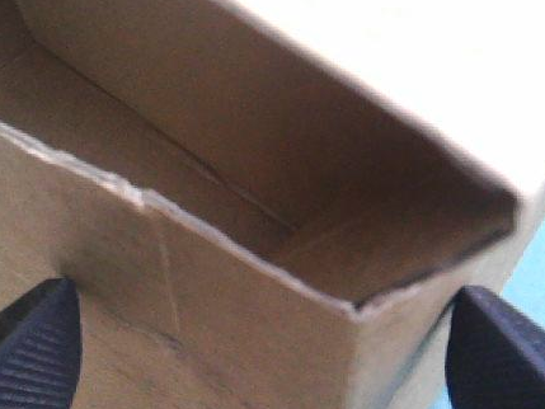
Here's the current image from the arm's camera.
<question>i need the depth for point (189, 311)
Report lengths in cm. Just the number.</question>
<answer>10.5</answer>
<question>So how far is point (70, 179) from point (206, 348), in cm? Just the number.</question>
<answer>3.9</answer>
<question>Depth to point (206, 348), please. Report lengths in cm. Just the number.</question>
<answer>11.2</answer>
<question>Which is the more distant of point (184, 168) and point (70, 179)?</question>
<answer>point (184, 168)</answer>
<question>Is point (156, 309) nearer the camera than point (257, 219), or is it the reverse?</question>
<answer>point (156, 309)</answer>
<question>does point (310, 329) sit further than 4 centimetres away from the lens</question>
<answer>Yes.</answer>
